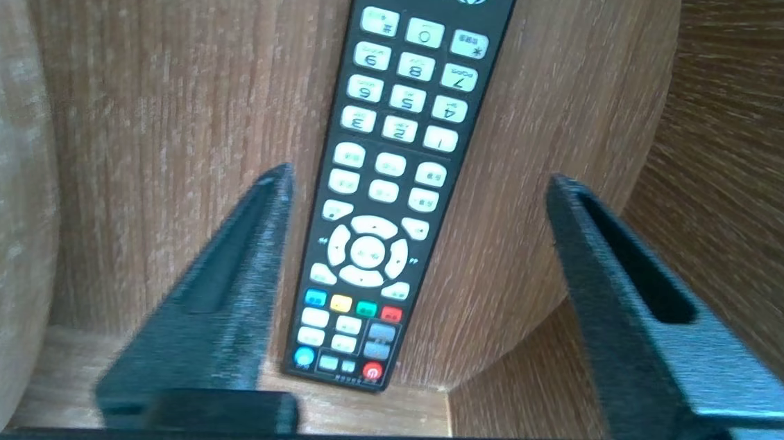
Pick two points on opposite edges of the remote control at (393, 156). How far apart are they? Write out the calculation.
True span ≈ 4.7 cm
Endpoints: (326, 142), (458, 171)
Span in the image = √((458 − 326)² + (171 − 142)²) = 135 px
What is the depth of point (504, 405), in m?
0.195
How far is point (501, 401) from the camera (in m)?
0.198
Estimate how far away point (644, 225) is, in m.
0.170
